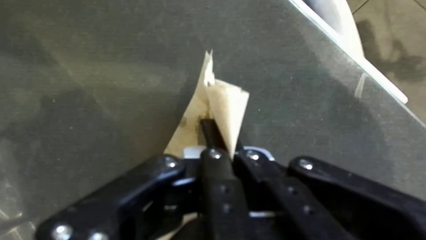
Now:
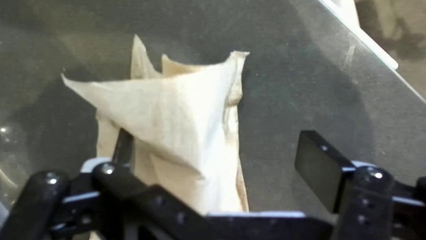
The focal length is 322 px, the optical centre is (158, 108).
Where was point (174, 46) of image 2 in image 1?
[171, 78]
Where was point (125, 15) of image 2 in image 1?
[119, 45]
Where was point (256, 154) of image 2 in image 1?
hidden
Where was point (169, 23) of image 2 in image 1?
[165, 53]
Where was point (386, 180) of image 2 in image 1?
on the gripper
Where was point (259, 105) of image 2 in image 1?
[261, 142]
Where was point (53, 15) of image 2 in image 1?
[43, 44]
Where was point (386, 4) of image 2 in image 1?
[383, 26]
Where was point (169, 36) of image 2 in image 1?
[165, 67]
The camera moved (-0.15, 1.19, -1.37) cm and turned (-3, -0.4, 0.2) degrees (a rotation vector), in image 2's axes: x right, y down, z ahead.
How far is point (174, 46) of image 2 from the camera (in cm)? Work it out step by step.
In image 1: (171, 78)
Lens distortion: small
Without the rotation = (171, 78) rotated by (3, 0.4, -0.2) degrees = (173, 61)
Disparity in y = 61 - 46 = 15 px
Pixels from centre = 61 - 108 = -47 px
Depth = (focal length * move down - pixels from centre * move ahead) / disparity = (322 * 1.19 - (-47) * (-1.37)) / 15 = (383.18 - 64.39) / 15 = 318.79 / 15 = 21.3 cm
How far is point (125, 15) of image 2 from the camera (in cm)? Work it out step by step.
In image 1: (119, 45)
Lens distortion: small
Without the rotation = (119, 45) rotated by (3, 0.4, -0.2) degrees = (121, 27)
Disparity in y = 27 - 15 = 12 px
Pixels from centre = 27 - 108 = -81 px
Depth = (focal length * move down - pixels from centre * move ahead) / disparity = (322 * 1.19 - (-81) * (-1.37)) / 12 = (383.18 - 110.97) / 12 = 272.21 / 12 = 22.7 cm
